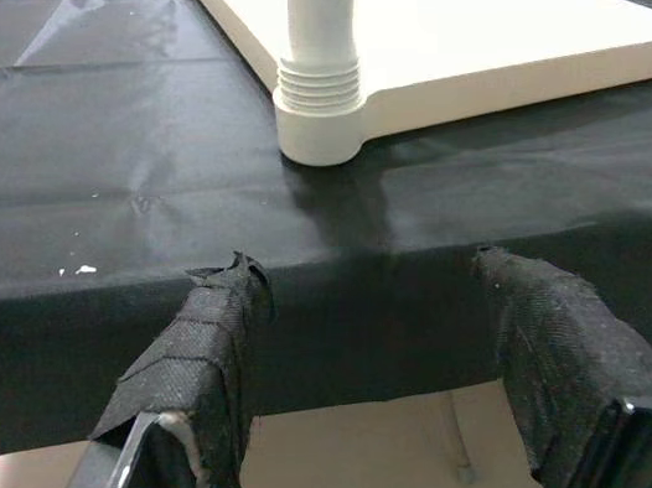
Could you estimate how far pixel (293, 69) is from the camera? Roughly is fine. 24 cm.
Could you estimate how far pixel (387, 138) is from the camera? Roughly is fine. 28 cm.
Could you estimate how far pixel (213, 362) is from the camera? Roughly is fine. 7 cm.
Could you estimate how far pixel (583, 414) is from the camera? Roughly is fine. 6 cm.
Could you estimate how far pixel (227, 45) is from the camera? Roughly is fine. 40 cm.
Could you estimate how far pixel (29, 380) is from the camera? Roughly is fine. 21 cm.
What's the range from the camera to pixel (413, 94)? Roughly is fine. Roughly 27 cm from the viewpoint.
